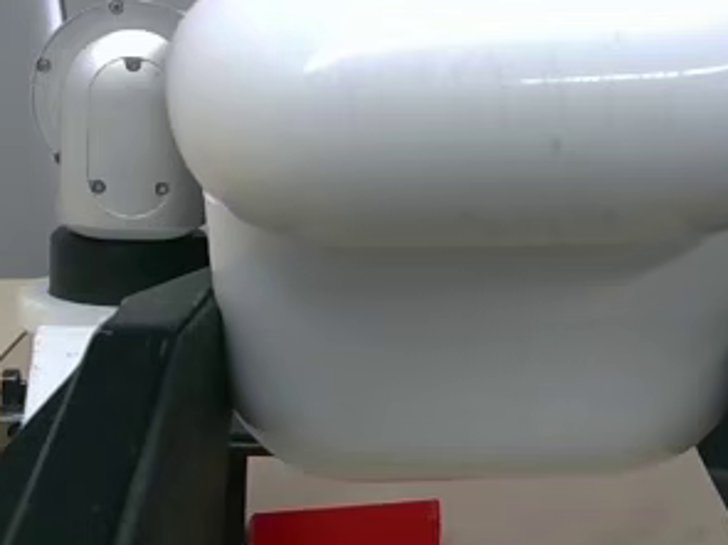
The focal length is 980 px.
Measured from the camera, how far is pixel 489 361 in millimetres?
86

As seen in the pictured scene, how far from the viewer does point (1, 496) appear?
65 millimetres

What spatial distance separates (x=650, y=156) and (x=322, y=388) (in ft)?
0.119

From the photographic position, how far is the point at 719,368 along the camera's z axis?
0.087 m

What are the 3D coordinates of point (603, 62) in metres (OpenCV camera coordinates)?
(0.017, -0.015, 0.069)

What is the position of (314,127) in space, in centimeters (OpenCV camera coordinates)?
(-0.3, -1.0, 6.9)

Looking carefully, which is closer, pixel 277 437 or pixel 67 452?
pixel 67 452

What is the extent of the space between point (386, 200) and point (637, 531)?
0.332 m

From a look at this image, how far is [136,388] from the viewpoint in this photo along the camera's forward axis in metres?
0.074

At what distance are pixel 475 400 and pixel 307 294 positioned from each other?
18 mm

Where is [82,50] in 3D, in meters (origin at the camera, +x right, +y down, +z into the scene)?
(-0.079, -0.062, 0.274)

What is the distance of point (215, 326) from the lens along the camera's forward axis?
9.0 cm

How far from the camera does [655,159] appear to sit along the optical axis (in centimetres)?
6.9

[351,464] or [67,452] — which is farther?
[351,464]

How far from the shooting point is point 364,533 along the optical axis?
35.2 cm

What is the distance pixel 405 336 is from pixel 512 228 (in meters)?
0.017

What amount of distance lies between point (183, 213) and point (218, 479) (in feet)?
0.659

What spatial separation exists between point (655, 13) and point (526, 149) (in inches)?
0.55

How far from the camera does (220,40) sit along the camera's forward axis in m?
0.072

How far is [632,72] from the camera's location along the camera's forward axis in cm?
6.8
